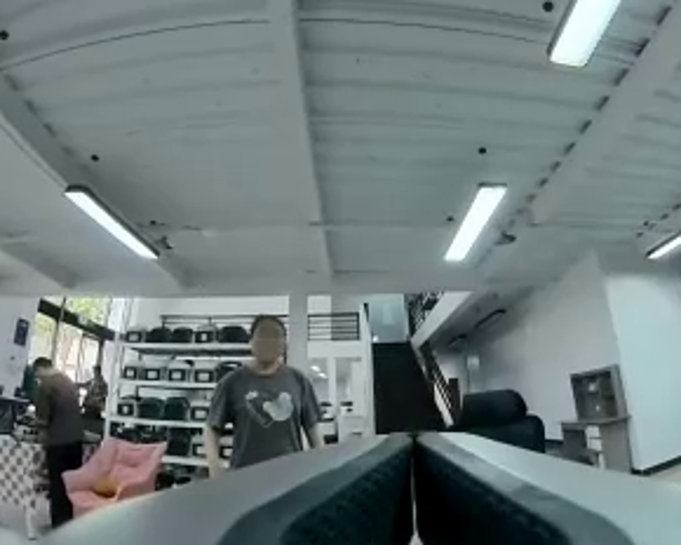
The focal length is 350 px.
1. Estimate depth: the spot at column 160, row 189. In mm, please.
2826 millimeters
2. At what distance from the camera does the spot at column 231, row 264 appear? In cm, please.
421.3 centimeters
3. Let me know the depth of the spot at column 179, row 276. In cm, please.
425.0 centimeters
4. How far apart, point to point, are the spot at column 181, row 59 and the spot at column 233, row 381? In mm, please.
1689 millimeters
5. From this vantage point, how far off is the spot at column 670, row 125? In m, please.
1.811 meters
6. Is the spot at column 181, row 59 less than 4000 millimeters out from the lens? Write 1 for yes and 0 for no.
1
